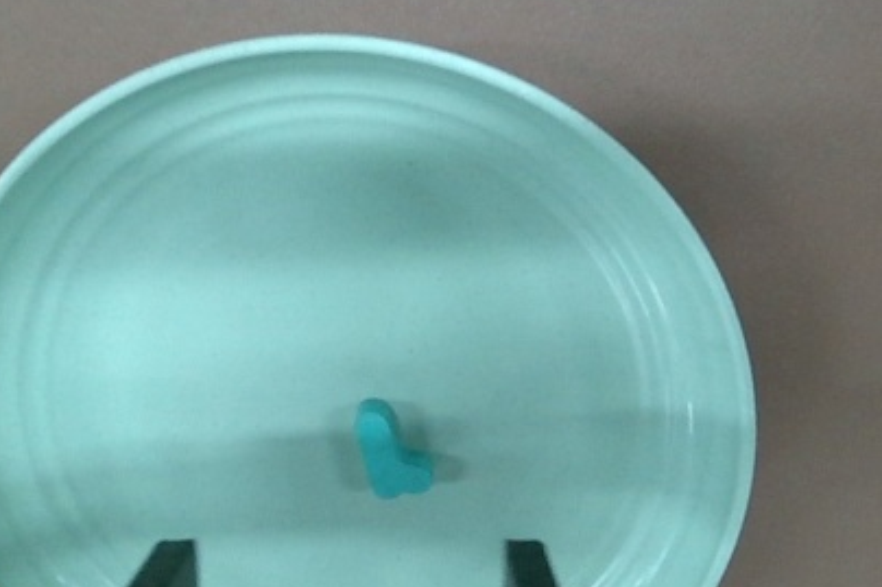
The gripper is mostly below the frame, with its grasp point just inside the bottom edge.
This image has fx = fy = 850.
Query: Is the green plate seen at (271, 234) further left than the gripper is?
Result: Yes.
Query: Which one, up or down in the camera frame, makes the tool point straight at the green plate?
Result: up
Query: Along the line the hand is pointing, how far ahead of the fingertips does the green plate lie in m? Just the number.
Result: 0.049
